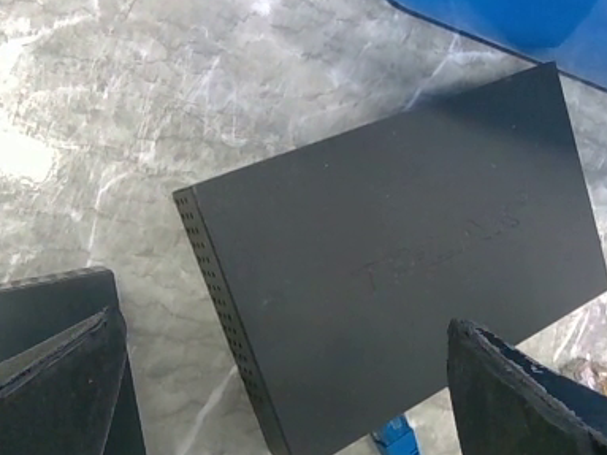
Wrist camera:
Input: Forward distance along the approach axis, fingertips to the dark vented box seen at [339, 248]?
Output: Around 52 mm forward.
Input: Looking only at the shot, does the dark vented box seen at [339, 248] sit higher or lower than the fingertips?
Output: The dark vented box seen at [339, 248] is higher in the shot.
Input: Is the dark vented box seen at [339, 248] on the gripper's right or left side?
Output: Right!
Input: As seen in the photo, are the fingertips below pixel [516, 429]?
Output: No.
